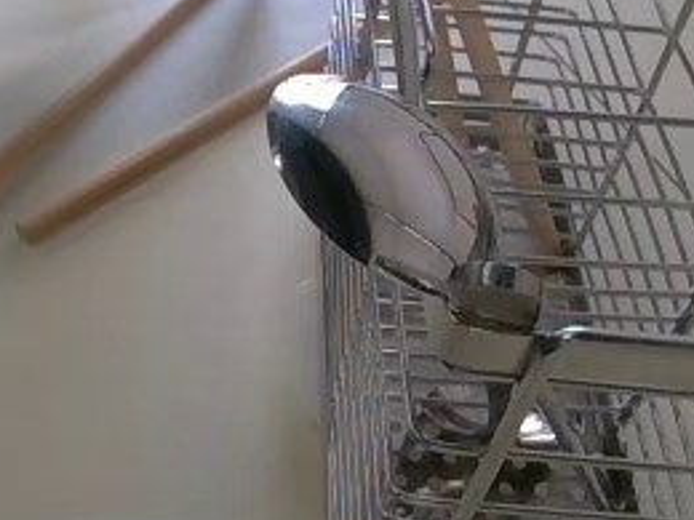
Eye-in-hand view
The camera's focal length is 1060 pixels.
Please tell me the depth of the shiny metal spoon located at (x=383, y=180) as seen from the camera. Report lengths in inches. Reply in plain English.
The camera sees the shiny metal spoon located at (x=383, y=180) at a depth of 6.4 in.
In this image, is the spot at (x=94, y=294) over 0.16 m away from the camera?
yes
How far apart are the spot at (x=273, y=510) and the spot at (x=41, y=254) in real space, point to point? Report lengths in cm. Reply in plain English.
Taking depth into account, the spot at (x=273, y=510) and the spot at (x=41, y=254) are 12.0 cm apart.
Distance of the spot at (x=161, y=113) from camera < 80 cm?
yes
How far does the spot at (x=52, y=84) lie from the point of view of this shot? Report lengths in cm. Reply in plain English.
Measured from the camera, the spot at (x=52, y=84) is 40.2 cm away.
